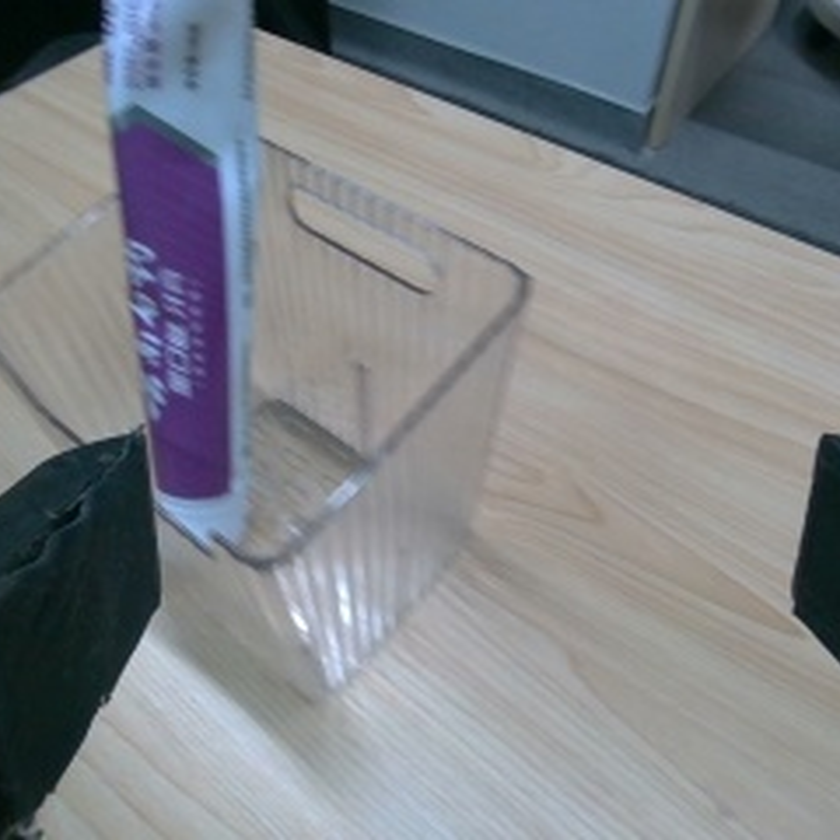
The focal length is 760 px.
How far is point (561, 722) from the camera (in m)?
0.23
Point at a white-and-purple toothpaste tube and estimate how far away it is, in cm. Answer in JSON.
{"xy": [180, 43], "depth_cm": 18.1}
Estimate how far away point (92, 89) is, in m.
0.45
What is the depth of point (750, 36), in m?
1.57
